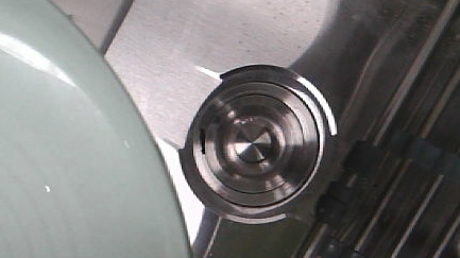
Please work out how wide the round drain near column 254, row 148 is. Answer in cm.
I'd put it at 11 cm.

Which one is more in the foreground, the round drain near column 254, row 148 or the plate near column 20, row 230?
The plate is closest.

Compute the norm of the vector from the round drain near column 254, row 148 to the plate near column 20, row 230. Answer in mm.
About 312 mm, straight-line.

